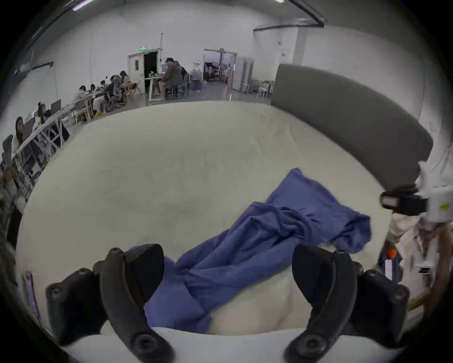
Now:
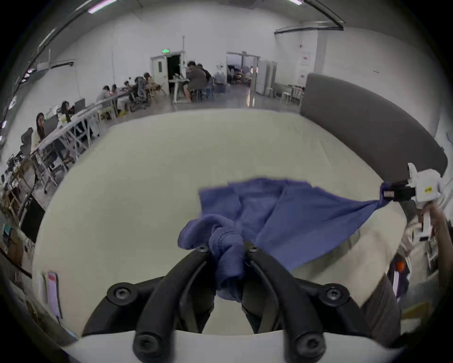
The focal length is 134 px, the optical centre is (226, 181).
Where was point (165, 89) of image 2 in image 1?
[141, 87]
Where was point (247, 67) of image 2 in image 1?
[225, 64]
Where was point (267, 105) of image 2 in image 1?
[243, 100]
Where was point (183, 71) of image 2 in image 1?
[160, 68]
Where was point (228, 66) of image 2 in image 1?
[206, 64]
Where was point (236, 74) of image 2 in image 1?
[214, 71]
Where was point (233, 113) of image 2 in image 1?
[199, 104]
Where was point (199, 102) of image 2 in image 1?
[174, 99]
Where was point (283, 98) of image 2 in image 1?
[259, 94]
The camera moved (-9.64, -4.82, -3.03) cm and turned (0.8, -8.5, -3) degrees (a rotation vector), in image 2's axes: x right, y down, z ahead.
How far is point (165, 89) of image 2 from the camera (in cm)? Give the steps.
Same point in image 1: (141, 87)
Lens distortion: too large to triangulate
Depth by eye ≈ 497.7 cm
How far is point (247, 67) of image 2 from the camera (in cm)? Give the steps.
Same point in image 1: (225, 64)
Lens distortion: too large to triangulate
Depth by eye ≈ 540.9 cm
